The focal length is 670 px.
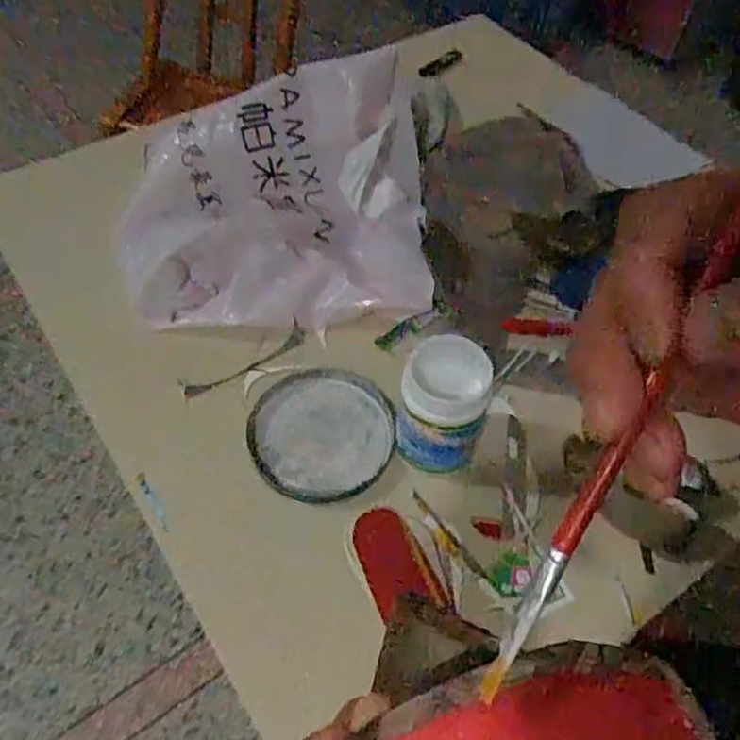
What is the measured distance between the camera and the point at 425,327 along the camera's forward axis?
0.66 metres

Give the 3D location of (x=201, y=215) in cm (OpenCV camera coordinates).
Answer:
(-16.9, -15.5, 67.3)

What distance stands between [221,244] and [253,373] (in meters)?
0.14

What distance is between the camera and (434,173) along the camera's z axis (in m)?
0.73

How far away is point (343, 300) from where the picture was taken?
0.65 metres

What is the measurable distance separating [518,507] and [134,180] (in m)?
0.48

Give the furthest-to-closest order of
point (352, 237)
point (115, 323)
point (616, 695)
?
point (352, 237) → point (115, 323) → point (616, 695)

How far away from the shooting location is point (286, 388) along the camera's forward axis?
61.9cm

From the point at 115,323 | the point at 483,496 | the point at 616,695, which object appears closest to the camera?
the point at 616,695

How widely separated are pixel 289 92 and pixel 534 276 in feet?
1.03

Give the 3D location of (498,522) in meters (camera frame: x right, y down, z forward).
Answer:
(0.106, 0.125, 0.550)

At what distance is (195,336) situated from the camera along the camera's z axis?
2.105ft

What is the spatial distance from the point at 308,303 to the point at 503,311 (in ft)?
0.64

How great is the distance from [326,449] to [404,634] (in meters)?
0.17

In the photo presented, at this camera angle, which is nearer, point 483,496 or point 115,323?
point 483,496

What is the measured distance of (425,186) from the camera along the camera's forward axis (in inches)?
28.52

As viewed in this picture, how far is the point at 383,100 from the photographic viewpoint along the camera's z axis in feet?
2.33

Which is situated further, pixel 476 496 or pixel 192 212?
pixel 192 212

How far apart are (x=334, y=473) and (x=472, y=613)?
0.520 feet

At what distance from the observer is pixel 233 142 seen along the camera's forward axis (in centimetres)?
67.8

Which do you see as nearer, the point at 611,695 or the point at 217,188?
the point at 611,695

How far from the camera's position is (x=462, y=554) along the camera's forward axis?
0.53 metres

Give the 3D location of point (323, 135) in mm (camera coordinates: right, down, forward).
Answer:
(-48, -243, 694)
